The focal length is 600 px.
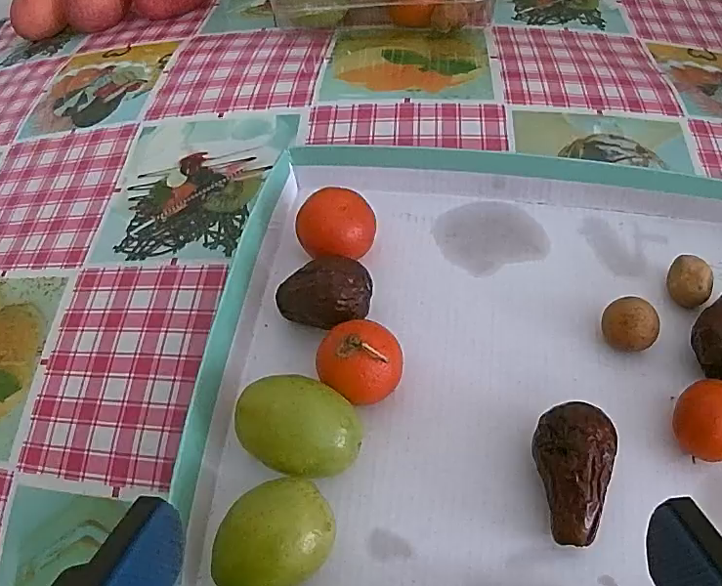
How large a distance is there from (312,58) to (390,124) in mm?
102

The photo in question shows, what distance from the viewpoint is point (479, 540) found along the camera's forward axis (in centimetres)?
21.7

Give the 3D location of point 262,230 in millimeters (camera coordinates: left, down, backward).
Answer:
(50, -32, -300)

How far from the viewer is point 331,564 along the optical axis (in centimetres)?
21.8

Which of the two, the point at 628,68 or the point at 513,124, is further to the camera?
the point at 628,68

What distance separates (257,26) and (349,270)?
306 mm

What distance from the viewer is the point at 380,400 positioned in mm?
244

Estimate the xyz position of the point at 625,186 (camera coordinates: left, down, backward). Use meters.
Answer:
(-0.141, -0.060, -0.297)

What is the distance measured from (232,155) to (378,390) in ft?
0.648

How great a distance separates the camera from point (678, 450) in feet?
0.744

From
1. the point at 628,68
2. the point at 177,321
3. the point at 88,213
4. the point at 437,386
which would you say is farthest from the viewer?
the point at 628,68

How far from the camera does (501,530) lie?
0.715ft

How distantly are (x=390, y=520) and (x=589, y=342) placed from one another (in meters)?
0.122

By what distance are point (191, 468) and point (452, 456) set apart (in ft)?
0.355

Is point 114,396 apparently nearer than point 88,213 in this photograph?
Yes

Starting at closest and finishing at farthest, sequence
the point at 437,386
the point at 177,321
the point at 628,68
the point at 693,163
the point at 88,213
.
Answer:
the point at 437,386, the point at 177,321, the point at 693,163, the point at 88,213, the point at 628,68

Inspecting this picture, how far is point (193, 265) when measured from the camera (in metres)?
0.316

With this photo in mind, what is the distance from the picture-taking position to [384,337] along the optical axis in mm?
245

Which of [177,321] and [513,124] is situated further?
[513,124]

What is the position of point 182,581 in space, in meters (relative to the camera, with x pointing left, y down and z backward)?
(0.075, 0.115, -0.216)

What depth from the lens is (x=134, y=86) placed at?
0.423 meters

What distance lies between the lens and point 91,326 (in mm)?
299

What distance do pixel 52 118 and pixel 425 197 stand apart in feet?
1.006
